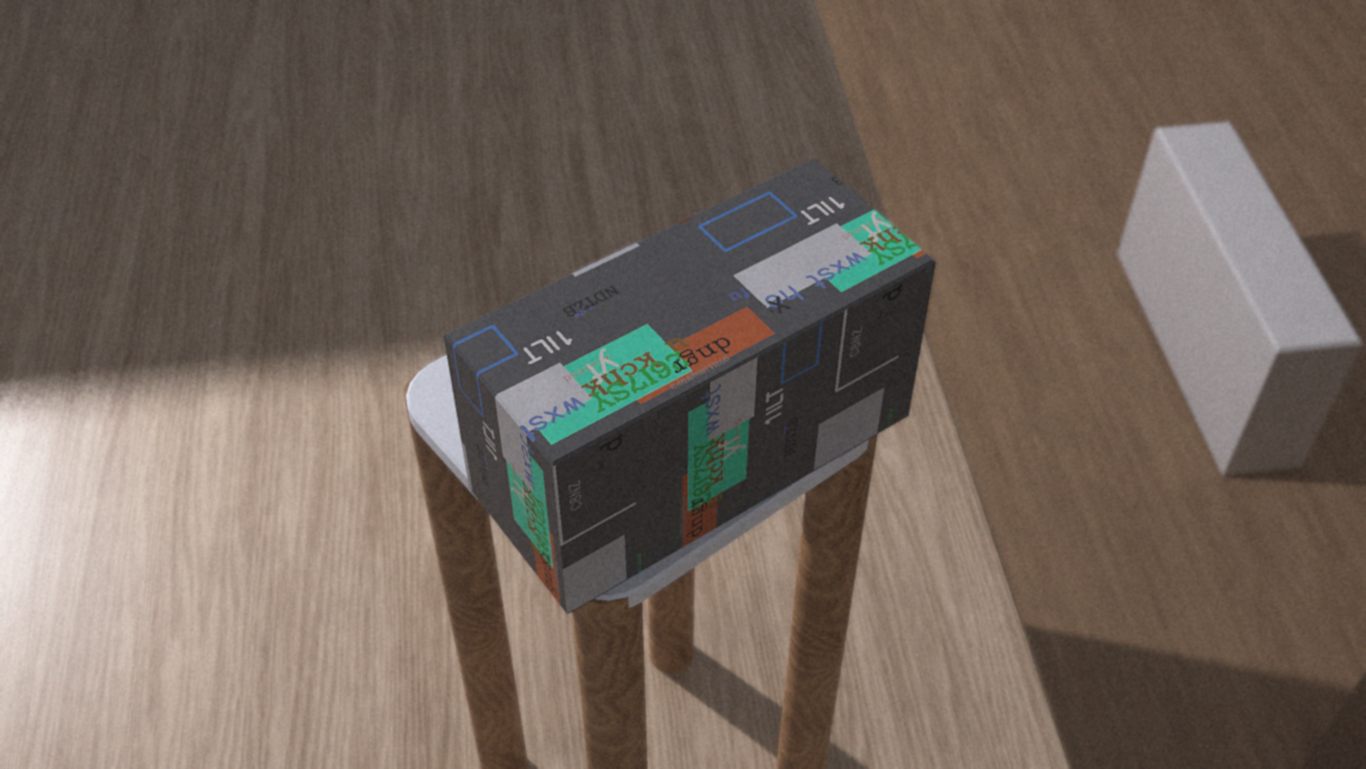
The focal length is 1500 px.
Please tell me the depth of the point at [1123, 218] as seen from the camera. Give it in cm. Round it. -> 220 cm
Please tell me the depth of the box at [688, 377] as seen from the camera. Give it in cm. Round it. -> 39 cm
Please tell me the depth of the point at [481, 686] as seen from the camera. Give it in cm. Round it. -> 59 cm
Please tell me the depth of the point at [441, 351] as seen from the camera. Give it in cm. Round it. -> 83 cm
